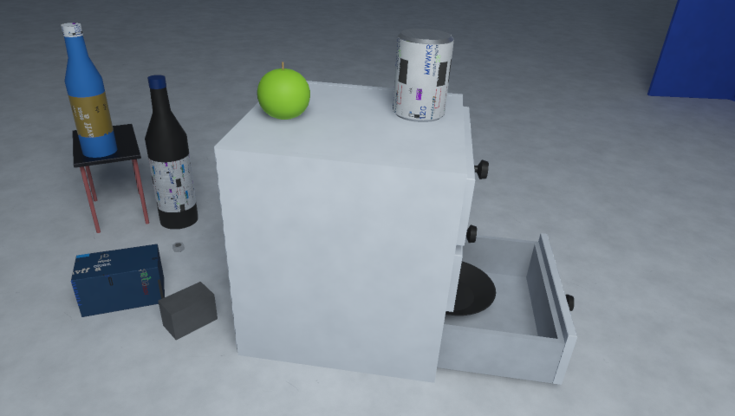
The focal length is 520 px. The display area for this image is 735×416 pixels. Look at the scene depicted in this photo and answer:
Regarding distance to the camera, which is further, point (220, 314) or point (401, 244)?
point (220, 314)

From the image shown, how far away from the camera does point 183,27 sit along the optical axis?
2659 mm

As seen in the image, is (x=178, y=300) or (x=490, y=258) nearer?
(x=178, y=300)

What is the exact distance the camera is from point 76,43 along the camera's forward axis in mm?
880

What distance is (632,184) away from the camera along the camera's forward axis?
1.332 m

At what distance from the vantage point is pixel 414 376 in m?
0.747

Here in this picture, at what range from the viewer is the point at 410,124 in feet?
2.311

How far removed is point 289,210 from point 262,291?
140mm

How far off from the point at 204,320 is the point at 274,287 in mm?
192

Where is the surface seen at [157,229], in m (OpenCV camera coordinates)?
(-0.426, 0.043, 1.057)

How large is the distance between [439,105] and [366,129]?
0.358ft

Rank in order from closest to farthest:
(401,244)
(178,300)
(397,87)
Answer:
(401,244)
(397,87)
(178,300)

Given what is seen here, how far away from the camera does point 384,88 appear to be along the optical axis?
32.78 inches

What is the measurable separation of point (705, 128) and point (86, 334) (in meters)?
1.843

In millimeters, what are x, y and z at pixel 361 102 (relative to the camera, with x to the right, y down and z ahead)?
(-8, -156, 772)

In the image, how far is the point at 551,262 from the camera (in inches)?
32.93

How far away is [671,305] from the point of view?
92.1cm
